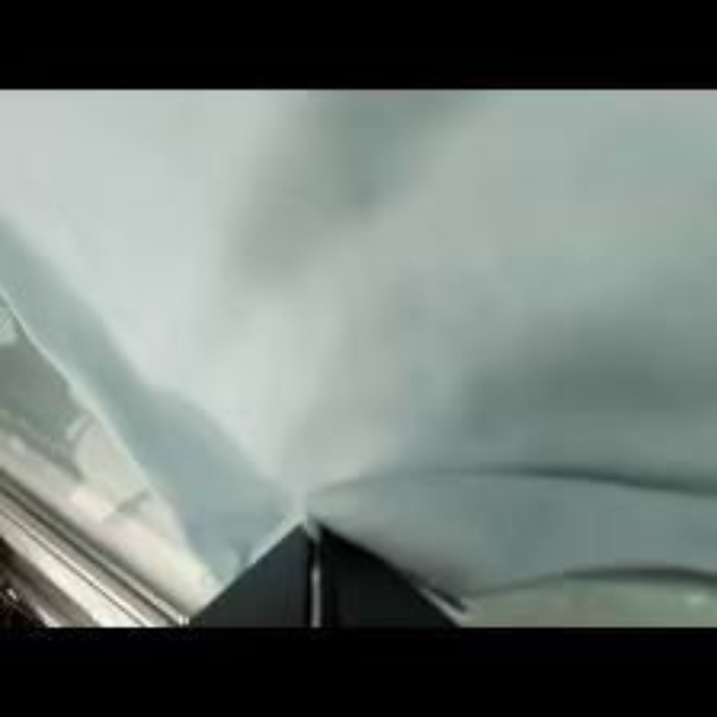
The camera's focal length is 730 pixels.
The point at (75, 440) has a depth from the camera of 40.2 cm.
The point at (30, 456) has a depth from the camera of 47.4 cm.
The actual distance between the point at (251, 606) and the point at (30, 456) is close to 37.7 cm.
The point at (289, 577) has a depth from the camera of 15.4 cm.
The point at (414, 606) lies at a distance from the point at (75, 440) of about 30.3 cm.
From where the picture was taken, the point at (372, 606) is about 14.0 cm away.
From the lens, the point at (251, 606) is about 13.8 cm away.
